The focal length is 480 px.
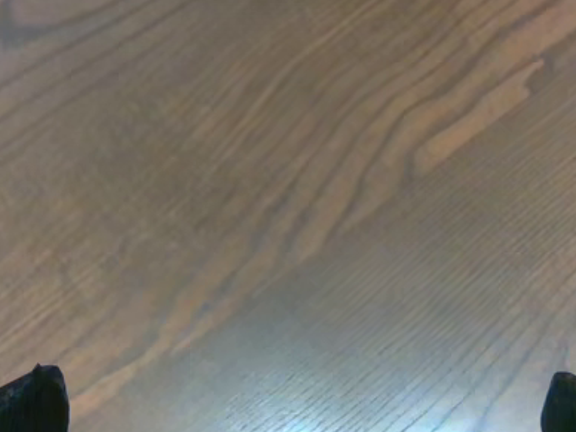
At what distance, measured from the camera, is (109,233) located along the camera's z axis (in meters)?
0.363

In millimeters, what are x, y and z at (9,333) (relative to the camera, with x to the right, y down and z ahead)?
(-211, 89, 368)

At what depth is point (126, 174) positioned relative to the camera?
362 millimetres

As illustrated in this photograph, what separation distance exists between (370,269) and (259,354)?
104 millimetres

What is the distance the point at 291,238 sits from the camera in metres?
0.355

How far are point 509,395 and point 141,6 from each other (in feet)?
1.297

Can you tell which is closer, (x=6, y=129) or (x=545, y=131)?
(x=545, y=131)

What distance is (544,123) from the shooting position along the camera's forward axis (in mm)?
344

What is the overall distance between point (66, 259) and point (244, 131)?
0.539ft

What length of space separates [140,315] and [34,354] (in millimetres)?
87

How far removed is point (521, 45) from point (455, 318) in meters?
0.204

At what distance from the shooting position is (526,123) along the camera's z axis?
13.57 inches

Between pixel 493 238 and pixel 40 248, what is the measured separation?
1.104 feet

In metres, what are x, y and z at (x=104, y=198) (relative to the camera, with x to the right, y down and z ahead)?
(-0.136, -0.013, 0.363)

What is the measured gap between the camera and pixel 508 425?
1.130ft

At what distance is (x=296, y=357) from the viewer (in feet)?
1.161

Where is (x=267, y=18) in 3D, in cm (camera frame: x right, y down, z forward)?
(-1.4, -14.4, 35.7)

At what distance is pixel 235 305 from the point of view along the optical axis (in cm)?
35.7

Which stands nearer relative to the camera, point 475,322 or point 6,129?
point 475,322

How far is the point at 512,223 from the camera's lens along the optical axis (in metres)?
0.345
